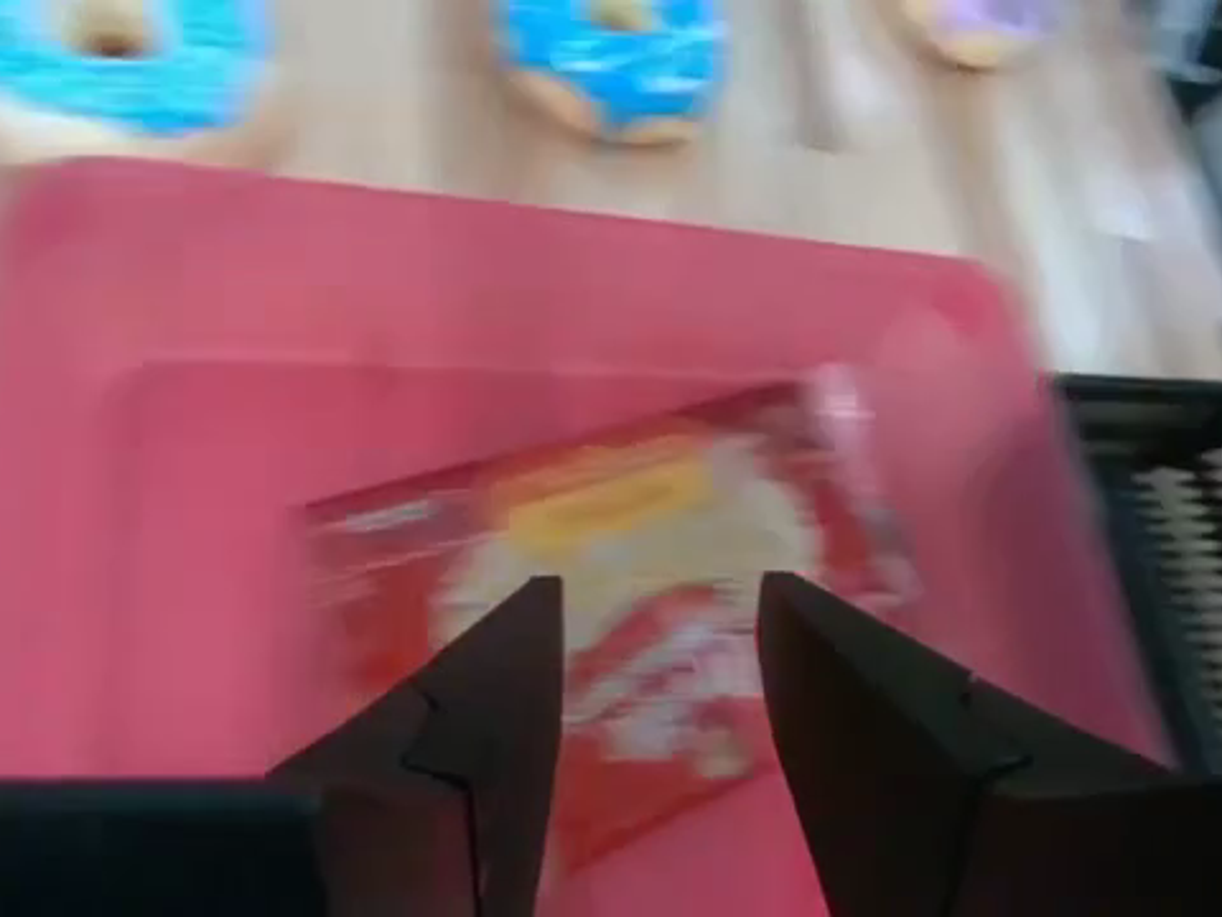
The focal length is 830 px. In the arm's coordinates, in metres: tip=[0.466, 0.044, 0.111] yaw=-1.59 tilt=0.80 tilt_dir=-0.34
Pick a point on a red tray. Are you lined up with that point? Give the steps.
Red tray: at (276, 342)
Going straight down, the gripper lands at: (497, 711)
Error right in the picture ≈ -0.066 m
Error up in the picture ≈ 0.092 m
Picture right, in the arm's axes = (cos(yaw), sin(yaw)) = (cos(-1.59), sin(-1.59)) = (-0.019, -1.000)
Picture up, in the arm's axes = (-sin(yaw), cos(yaw)) = (1.000, -0.019)
Move = error right × picture right + error up × picture up = -0.066 × (-0.019, -1.000) + 0.092 × (1.000, -0.019) = (0.093, 0.064) m
Goal = tip + move = (0.466, 0.044) + (0.093, 0.064) = (0.559, 0.108) m
Distance to move = √(0.093² + 0.064²) = 0.113 m
Lined up (within 0.02 m)? 0.113 ≥ 0.02, so no
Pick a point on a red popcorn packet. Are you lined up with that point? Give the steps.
Red popcorn packet: at (711, 495)
Going straight down, the gripper lands at: (497, 711)
Error right in the picture ≈ 0.058 m
Error up in the picture ≈ 0.060 m
Picture right, in the arm's axes = (cos(yaw), sin(yaw)) = (cos(-1.59), sin(-1.59)) = (-0.019, -1.000)
Picture up, in the arm's axes = (-sin(yaw), cos(yaw)) = (1.000, -0.019)
Move = error right × picture right + error up × picture up = 0.058 × (-0.019, -1.000) + 0.060 × (1.000, -0.019) = (0.059, -0.059) m
Goal = tip + move = (0.466, 0.044) + (0.059, -0.059) = (0.525, -0.015) m
Distance to move = √(0.059² + (-0.059)²) = 0.083 m
Lined up (within 0.02 m)? 0.083 ≥ 0.02, so no
